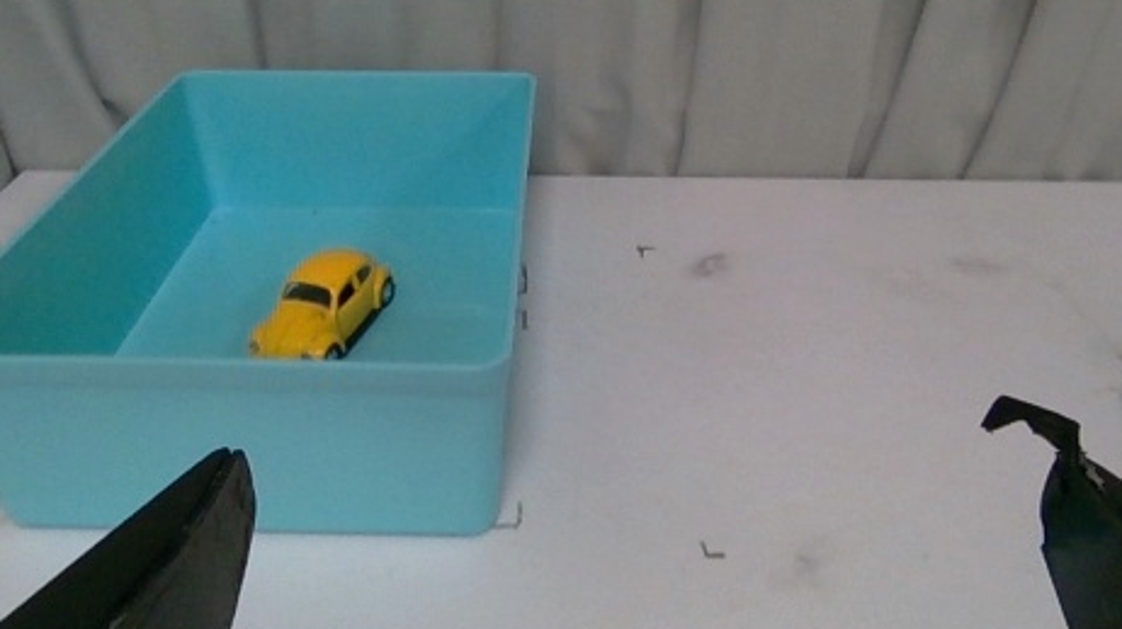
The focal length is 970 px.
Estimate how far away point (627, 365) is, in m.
0.535
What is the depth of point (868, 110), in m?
0.660
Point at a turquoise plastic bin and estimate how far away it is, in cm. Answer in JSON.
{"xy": [188, 202], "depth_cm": 63.2}
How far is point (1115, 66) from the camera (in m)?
0.631
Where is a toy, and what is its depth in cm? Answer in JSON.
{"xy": [338, 292], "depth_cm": 50.2}
